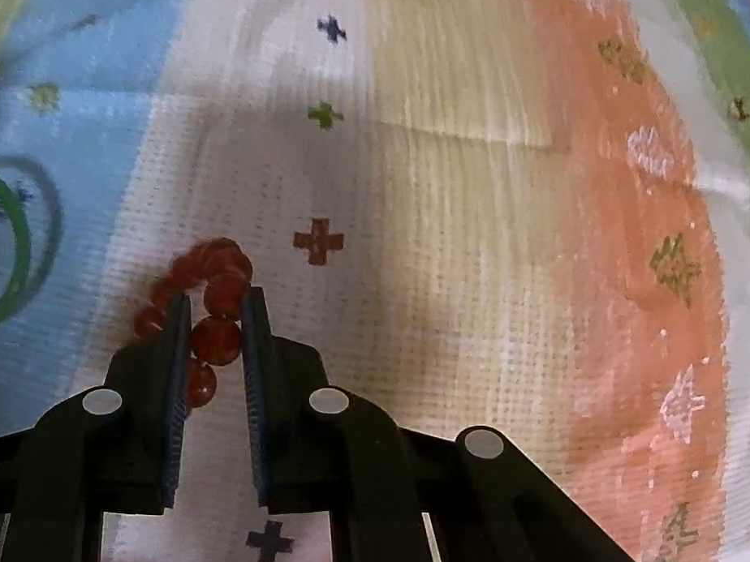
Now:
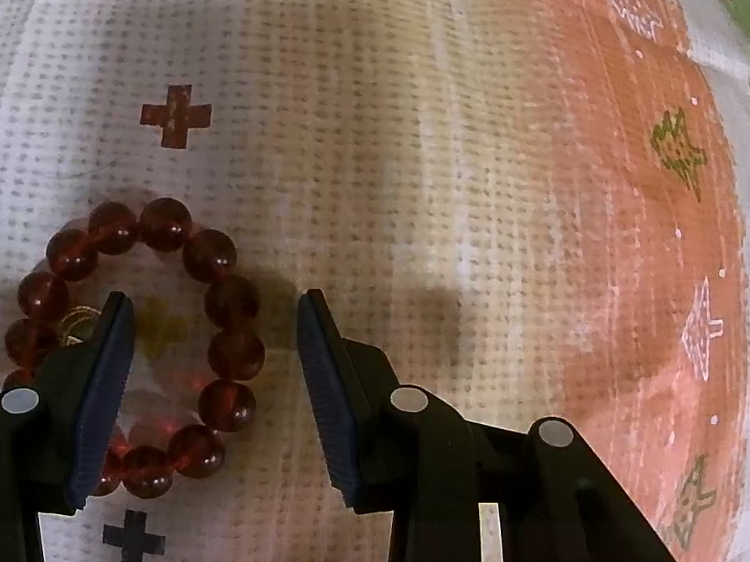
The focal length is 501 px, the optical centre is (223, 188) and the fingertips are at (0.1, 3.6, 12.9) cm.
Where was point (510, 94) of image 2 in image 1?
[545, 233]
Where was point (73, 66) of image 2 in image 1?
[241, 199]
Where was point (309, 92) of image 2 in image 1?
[410, 229]
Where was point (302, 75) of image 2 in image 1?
[406, 216]
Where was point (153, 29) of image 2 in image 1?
[301, 175]
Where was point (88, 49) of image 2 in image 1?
[251, 187]
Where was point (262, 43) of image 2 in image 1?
[379, 191]
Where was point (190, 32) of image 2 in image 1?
[327, 179]
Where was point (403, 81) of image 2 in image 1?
[471, 224]
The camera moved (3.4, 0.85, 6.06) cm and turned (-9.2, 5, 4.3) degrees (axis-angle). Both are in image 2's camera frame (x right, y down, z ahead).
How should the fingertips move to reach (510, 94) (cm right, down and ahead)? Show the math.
Match in image 1: (545, 233)
Lens distortion: too large to triangulate
Depth ≈ 13.7 cm
Right of the camera ≈ 9.0 cm
Down from the camera ≈ -3.0 cm
Offset = (right, down, depth) − fingertips = (9.0, -3.0, 13.7) − (0.1, 3.6, 12.9) = (8.9, -6.6, 0.8) cm
Is that point where the fingertips would close? no
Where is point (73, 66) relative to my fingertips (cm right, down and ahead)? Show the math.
Match in image 1: (241, 199)
Lens distortion: small
Corrected for the turn = (241, 199) rotated by (9.2, -5, -4.3) degrees = (195, 118)
Shift in x = 195 − 73 = 122 px
Pixels from centre = 195 − 223 = -28 px
Depth = (focal length × move right − pixels from centre × move ahead) / shift = (501 × 3.4 − (-28) × 6.06) / 122 = (1703.4 − (-169.68)) / 122 = 1873.08 / 122 = 15.4 cm
Right of the camera ≈ -4.8 cm
Down from the camera ≈ -3.9 cm
Offset = (right, down, depth) − fingertips = (-4.8, -3.9, 15.4) − (0.1, 3.6, 12.9) = (-4.9, -7.5, 2.5) cm
Is that point where the fingertips would close? no
